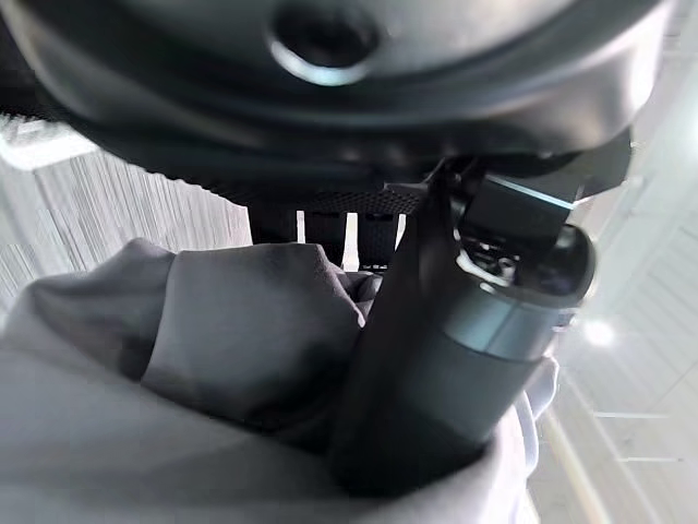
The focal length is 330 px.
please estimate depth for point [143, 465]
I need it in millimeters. 71
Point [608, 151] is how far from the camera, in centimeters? 6.2
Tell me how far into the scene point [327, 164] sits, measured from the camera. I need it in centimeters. 6.0
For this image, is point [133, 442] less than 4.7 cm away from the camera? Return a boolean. False
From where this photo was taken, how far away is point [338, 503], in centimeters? 7.0
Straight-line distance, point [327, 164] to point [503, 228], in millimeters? 35
